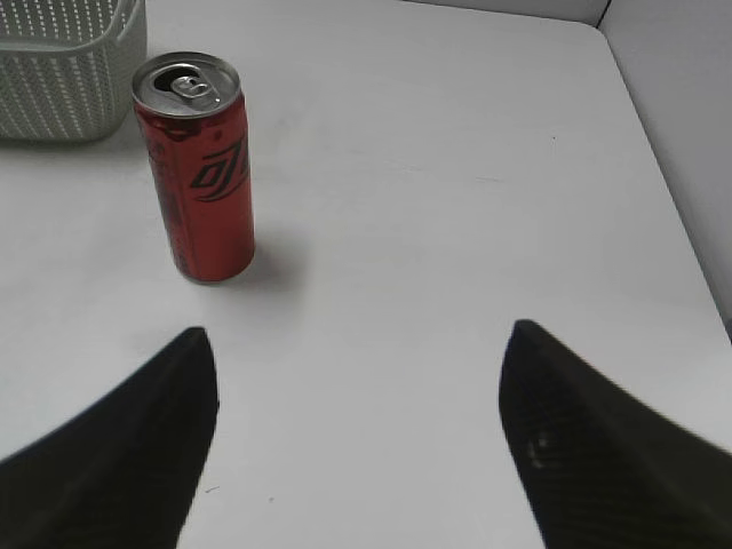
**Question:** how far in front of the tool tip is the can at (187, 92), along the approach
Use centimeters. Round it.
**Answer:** 19cm.

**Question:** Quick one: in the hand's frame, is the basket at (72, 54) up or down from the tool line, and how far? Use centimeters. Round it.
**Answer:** Move the gripper 4cm up.

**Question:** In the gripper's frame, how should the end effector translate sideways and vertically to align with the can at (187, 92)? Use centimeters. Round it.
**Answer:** Shift 8cm to the left and 3cm up.

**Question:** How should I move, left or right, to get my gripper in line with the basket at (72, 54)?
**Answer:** left

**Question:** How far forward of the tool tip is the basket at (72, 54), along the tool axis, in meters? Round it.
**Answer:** Approx. 0.29m.

